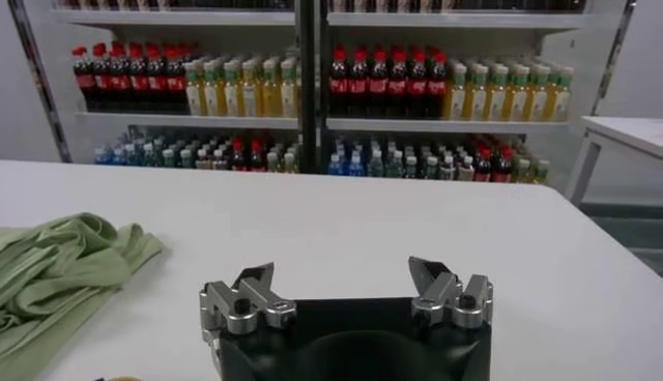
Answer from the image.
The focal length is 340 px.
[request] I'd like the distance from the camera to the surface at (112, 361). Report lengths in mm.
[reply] 282 mm
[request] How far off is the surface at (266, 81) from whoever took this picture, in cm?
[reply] 127.8 cm
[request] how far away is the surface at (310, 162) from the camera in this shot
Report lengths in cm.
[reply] 127.3 cm
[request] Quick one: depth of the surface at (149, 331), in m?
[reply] 0.308 m
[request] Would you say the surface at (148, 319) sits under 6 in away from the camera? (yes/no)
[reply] No
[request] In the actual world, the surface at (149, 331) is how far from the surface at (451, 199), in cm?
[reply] 43.5 cm
